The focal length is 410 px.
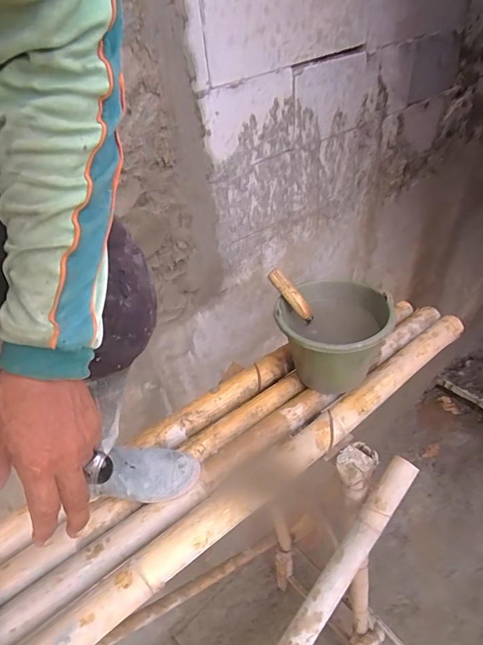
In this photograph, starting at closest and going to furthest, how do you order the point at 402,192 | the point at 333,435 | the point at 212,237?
the point at 333,435 → the point at 212,237 → the point at 402,192

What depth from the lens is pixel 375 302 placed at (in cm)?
88.8

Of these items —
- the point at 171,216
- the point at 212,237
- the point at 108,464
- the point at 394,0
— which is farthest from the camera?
the point at 394,0

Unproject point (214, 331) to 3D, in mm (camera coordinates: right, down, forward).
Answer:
(-88, 36, 1354)

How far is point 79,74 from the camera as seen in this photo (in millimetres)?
294

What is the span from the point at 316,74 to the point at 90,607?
135.3 centimetres

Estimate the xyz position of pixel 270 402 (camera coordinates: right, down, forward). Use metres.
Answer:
(0.063, 0.176, 0.869)

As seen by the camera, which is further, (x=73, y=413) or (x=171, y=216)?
(x=171, y=216)

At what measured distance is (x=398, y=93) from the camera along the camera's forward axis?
4.853 ft

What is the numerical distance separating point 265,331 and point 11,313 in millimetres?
1340

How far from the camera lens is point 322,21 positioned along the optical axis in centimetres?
118.4

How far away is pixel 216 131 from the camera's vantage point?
1.08 m

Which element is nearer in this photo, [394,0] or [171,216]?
[171,216]

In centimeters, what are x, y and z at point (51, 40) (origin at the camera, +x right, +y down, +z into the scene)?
(-11.8, -17.3, 27.6)

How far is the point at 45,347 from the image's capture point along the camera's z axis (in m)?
0.32

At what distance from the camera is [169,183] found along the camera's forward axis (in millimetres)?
1022

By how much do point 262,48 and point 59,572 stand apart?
3.932 ft

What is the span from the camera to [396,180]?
68.74 inches

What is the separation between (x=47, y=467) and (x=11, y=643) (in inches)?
17.40

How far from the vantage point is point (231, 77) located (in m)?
1.05

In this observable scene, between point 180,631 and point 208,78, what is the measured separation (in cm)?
270.0

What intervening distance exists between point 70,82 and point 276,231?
1107 millimetres
